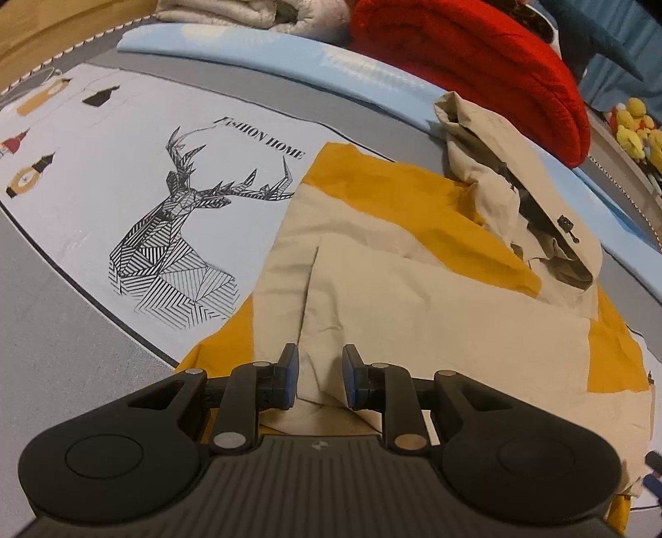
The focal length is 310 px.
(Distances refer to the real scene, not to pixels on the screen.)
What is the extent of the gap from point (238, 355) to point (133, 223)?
167mm

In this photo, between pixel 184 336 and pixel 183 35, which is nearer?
pixel 184 336

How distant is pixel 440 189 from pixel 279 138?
20.0cm

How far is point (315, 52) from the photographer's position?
17.38 inches

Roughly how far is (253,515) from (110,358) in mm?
202

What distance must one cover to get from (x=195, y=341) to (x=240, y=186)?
6.26 inches

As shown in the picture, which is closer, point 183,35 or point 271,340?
point 271,340

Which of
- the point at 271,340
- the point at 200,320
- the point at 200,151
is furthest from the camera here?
the point at 200,151

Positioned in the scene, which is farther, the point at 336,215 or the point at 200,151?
the point at 200,151

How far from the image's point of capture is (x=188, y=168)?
286 mm

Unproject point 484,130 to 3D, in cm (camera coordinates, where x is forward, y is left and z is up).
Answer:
(34.4, -21.9, 19.8)

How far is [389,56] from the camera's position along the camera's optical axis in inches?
19.15

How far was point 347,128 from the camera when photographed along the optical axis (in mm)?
384

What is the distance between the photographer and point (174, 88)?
0.365 m

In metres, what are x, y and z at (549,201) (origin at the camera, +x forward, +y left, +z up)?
(0.315, -0.295, 0.098)

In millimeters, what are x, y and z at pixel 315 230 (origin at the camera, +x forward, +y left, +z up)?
(244, 7, 37)

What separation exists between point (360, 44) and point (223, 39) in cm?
27.2

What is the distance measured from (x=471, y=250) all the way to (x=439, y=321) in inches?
3.94

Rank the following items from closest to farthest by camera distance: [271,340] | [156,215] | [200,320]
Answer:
[271,340] → [200,320] → [156,215]

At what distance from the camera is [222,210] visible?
0.878ft

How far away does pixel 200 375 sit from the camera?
0.092 m

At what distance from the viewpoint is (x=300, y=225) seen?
24.7 centimetres

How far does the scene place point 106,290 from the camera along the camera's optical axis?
0.203 m
